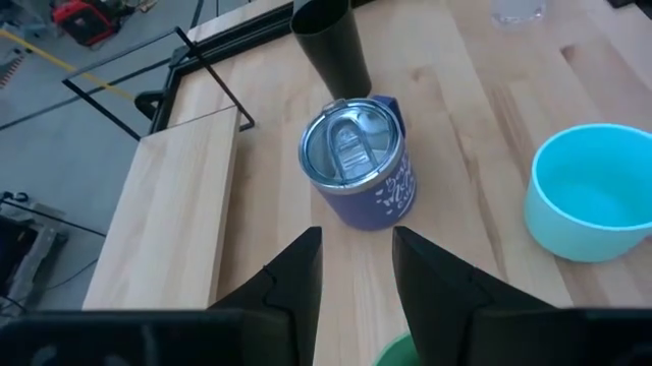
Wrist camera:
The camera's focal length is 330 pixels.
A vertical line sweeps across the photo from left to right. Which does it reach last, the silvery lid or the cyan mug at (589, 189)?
the cyan mug
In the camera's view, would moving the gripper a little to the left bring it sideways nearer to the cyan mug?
no
